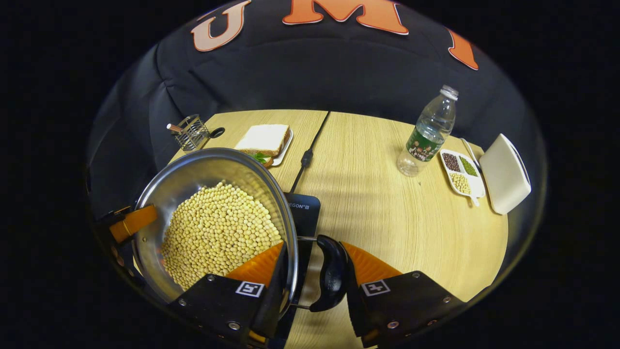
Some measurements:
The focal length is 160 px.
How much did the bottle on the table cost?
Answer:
Can't tell from the photo.
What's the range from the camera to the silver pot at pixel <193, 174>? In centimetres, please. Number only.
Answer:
18.4
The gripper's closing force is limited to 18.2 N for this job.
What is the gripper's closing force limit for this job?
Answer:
The closing force limit is 18.2 N.
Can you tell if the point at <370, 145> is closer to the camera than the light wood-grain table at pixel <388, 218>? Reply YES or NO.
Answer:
NO
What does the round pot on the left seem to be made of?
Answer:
It seems to be made of shiny metal.
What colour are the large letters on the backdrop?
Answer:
The letters are orange with a pale outline.
